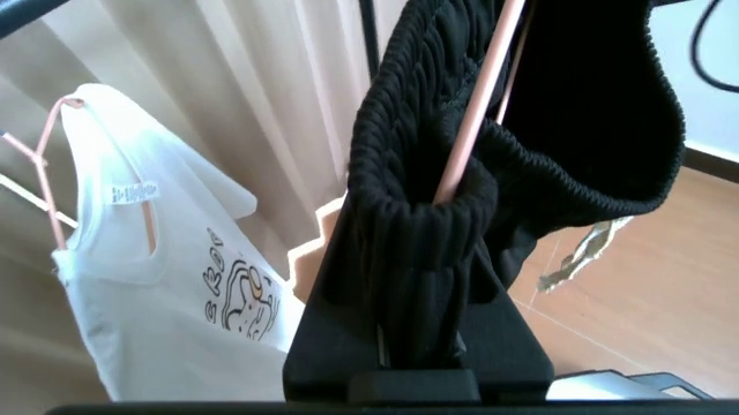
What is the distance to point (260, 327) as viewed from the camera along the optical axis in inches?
22.97

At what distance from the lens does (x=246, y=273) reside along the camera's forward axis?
55.2 centimetres

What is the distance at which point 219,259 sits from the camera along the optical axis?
0.49 m

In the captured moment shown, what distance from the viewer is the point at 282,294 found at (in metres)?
0.69

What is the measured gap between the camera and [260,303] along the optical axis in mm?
586

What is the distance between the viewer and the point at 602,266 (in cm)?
135.3

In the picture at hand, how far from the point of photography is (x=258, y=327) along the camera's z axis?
0.57 m

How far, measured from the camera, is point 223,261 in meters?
0.50

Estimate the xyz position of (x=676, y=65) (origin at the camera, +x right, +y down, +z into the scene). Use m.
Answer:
(1.041, -0.484, 1.254)

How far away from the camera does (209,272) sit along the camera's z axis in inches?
18.25
